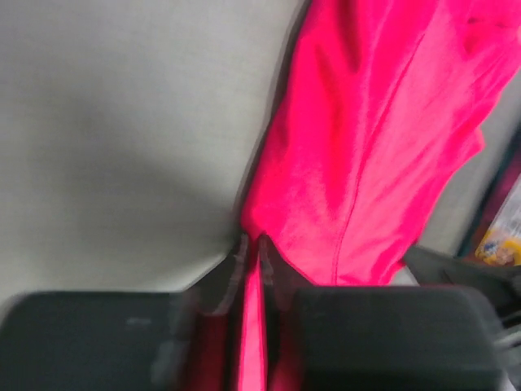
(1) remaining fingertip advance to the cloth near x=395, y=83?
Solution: 2.9 inches
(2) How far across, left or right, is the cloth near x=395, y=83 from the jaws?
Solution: right by 3.0 inches
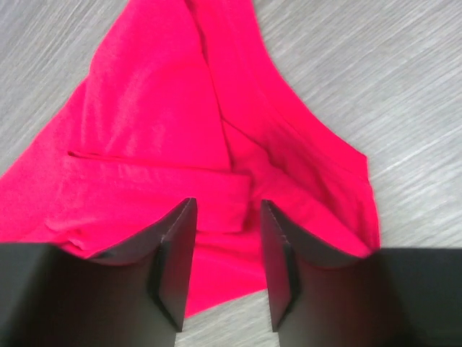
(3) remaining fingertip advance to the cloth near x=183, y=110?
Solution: 3.6 inches
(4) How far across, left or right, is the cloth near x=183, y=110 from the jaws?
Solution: left by 1.4 inches
